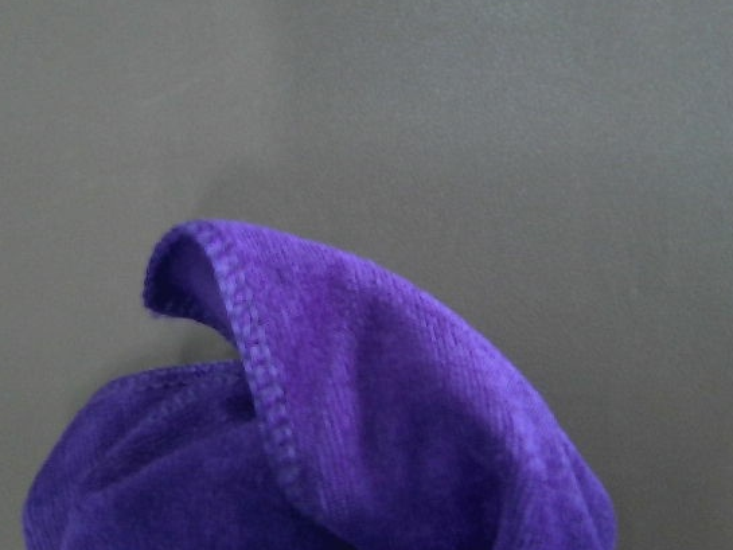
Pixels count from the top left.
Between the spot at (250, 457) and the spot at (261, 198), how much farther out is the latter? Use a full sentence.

The additional distance from the camera to the spot at (261, 198), beyond the spot at (250, 457), is 4.3cm.

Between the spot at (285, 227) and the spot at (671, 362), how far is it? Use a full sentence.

The spot at (285, 227) lies at a distance from the spot at (671, 362) of about 10.6cm.

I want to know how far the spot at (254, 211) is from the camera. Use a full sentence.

Looking through the camera, the spot at (254, 211) is about 16.9cm away.

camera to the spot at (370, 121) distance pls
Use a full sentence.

The picture puts the spot at (370, 121) at a depth of 16.5cm.

